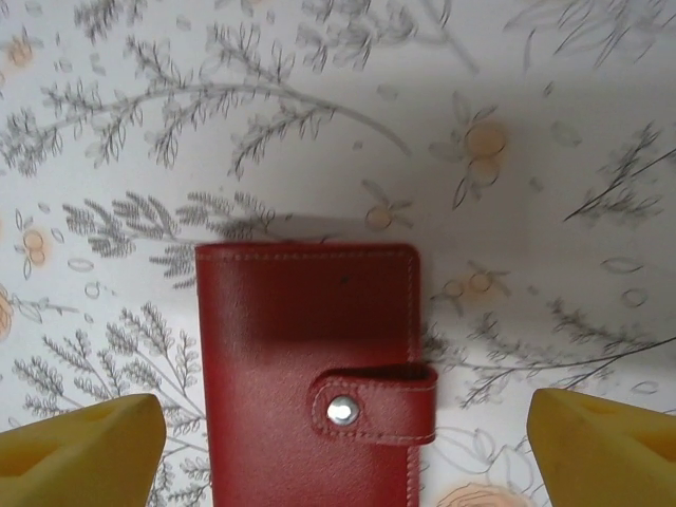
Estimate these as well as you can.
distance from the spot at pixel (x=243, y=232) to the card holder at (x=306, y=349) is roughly five centimetres
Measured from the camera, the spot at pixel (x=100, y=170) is fifteen centimetres away.
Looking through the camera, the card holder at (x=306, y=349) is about thirteen centimetres away.
